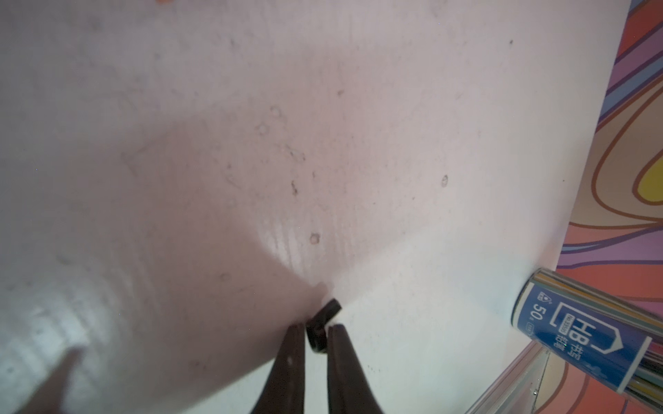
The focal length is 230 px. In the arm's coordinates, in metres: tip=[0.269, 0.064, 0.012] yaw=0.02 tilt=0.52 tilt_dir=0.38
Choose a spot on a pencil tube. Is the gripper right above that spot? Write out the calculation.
Pencil tube: at (587, 332)
Going straight down, the gripper lands at: (315, 329)
Offset right in the picture: about 0.228 m
Offset up in the picture: about -0.068 m
Picture right, in the arm's axes = (cos(yaw), sin(yaw)) = (cos(0.02), sin(0.02)) = (1.000, 0.020)
Picture up, in the arm's axes = (-sin(yaw), cos(yaw)) = (-0.020, 1.000)
Move = offset right * picture right + offset up * picture up = 0.228 * (1.000, 0.020) + (-0.068) * (-0.020, 1.000) = (0.229, -0.063) m
Target = tip + move = (0.269, 0.064) + (0.229, -0.063) = (0.498, 0.001) m
Distance to move = sqrt(0.229^2 + (-0.063)^2) = 0.238 m
Lined up (within 0.02 m)? 0.238 >= 0.02, so no
